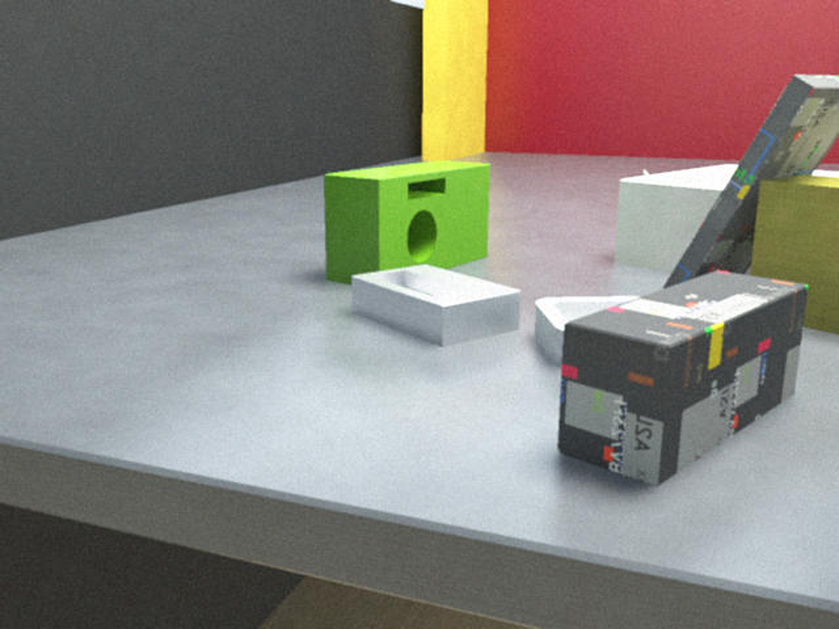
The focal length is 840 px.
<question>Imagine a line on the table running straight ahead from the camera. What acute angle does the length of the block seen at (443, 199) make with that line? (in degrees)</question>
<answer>35</answer>
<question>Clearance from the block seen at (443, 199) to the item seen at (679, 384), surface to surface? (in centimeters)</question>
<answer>23.4</answer>
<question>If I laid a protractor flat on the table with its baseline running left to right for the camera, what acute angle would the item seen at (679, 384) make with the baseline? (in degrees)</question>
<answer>46</answer>
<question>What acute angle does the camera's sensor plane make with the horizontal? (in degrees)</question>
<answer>75</answer>
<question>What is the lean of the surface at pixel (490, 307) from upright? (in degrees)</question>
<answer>0</answer>
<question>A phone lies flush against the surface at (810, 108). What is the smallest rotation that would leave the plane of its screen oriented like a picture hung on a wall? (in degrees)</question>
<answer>28</answer>
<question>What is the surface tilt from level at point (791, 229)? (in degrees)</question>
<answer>90</answer>
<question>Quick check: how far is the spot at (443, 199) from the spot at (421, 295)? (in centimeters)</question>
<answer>17.1</answer>
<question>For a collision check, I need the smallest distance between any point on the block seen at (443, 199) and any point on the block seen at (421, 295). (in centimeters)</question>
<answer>3.8</answer>
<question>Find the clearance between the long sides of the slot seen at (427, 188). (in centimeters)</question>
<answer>1.2</answer>
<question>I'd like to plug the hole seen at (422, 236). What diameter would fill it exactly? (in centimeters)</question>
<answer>3.7</answer>
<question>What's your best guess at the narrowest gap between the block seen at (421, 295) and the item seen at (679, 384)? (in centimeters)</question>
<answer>11.0</answer>
